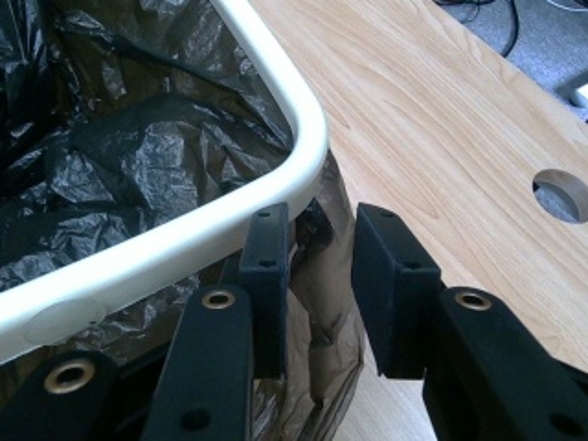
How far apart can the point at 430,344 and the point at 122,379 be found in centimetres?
5.4

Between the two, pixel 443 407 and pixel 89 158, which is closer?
pixel 443 407

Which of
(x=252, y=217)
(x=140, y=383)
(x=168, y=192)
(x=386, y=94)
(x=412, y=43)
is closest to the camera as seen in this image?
(x=140, y=383)

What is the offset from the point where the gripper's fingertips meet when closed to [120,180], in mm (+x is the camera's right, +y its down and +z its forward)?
(-58, -18, 5)

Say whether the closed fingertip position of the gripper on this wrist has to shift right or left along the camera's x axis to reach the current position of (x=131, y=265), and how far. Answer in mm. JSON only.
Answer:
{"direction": "left", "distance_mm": 39}

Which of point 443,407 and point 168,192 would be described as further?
point 168,192

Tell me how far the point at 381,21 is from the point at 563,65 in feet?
4.402

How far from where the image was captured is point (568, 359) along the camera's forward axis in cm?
25.2

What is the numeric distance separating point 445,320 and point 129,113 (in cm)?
11.0

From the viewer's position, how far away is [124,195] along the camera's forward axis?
11.8 cm

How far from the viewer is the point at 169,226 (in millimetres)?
87

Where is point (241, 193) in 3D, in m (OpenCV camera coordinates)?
(-0.012, -0.006, 0.093)

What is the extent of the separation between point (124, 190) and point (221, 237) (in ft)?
0.147

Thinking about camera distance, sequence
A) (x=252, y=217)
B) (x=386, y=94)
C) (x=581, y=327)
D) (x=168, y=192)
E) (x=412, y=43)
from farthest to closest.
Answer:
(x=412, y=43)
(x=386, y=94)
(x=581, y=327)
(x=168, y=192)
(x=252, y=217)

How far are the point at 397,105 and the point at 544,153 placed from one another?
12.7 centimetres

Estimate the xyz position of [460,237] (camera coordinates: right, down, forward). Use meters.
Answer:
(0.117, 0.012, 0.285)

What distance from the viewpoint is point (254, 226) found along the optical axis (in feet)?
0.283

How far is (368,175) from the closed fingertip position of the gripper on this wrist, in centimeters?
19.9

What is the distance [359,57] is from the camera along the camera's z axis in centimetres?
36.4

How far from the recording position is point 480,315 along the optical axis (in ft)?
0.219

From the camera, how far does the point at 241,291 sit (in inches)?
2.83

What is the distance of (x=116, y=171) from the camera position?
11.8 cm

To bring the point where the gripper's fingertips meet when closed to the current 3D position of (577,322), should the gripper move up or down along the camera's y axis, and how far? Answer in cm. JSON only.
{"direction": "down", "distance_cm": 6.0}

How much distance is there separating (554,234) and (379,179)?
0.133 meters

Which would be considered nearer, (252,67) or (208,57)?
(252,67)

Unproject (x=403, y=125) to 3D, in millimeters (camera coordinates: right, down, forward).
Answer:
(89, -78, 330)

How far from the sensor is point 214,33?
139mm
